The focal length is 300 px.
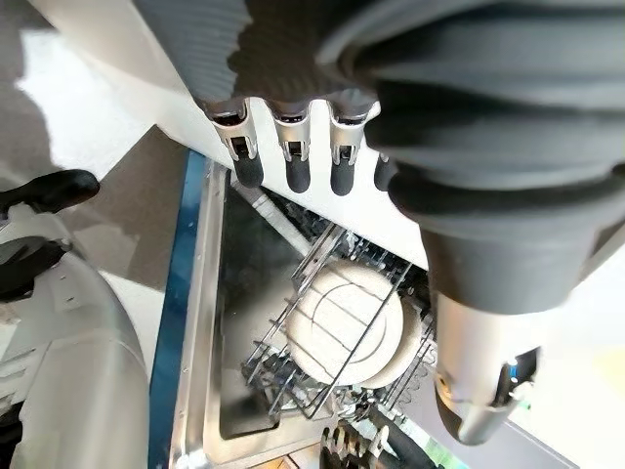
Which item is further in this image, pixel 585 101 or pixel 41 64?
pixel 41 64

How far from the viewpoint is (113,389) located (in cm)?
20.5

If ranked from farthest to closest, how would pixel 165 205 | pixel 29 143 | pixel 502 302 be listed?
pixel 165 205 → pixel 29 143 → pixel 502 302

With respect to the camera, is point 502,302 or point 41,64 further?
point 41,64

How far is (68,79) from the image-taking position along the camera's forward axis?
20.78 inches

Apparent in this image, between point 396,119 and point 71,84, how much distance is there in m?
0.702

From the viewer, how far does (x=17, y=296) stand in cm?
31.2

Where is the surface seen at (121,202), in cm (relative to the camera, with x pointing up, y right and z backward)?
(10.6, -42.4, -66.0)

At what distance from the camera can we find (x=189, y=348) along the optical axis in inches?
15.45

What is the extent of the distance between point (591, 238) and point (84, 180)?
75.2cm

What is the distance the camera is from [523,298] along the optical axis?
73 mm

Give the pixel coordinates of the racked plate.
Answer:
(353, 331)

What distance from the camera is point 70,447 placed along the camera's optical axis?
0.542 feet

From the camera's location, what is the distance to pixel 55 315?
0.268 meters

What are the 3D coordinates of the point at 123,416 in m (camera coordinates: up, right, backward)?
(-0.105, -0.125, -0.197)

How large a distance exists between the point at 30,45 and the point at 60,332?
0.530m

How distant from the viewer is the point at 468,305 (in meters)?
0.082

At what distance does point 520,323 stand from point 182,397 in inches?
15.16
